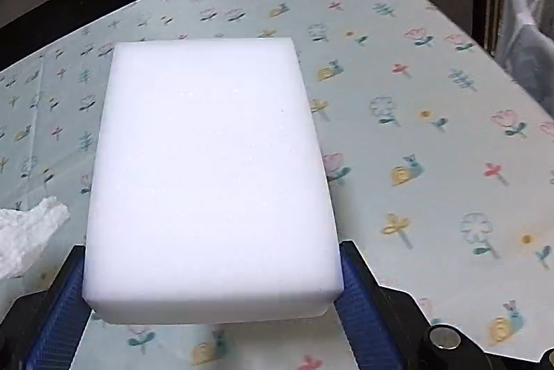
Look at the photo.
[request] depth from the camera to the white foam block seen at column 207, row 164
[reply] That's 5.0 in.
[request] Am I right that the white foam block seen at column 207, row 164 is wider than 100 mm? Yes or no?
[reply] no
